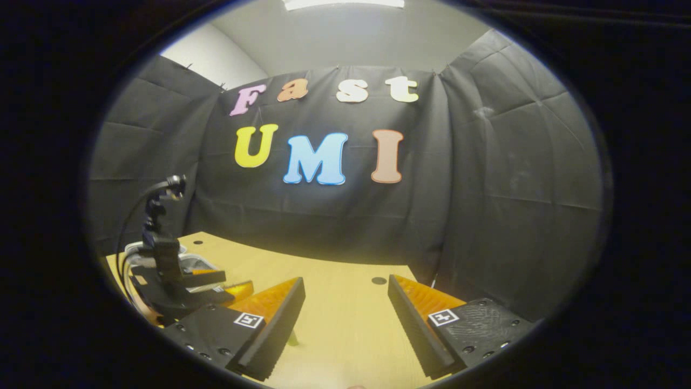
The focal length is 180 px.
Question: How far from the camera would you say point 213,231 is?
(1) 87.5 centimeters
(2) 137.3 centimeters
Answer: (1) 87.5 centimeters

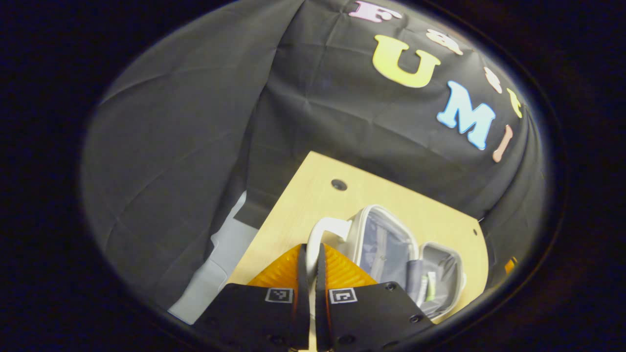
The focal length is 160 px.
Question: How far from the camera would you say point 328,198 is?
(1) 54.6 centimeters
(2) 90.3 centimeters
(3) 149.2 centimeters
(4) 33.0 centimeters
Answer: (1) 54.6 centimeters

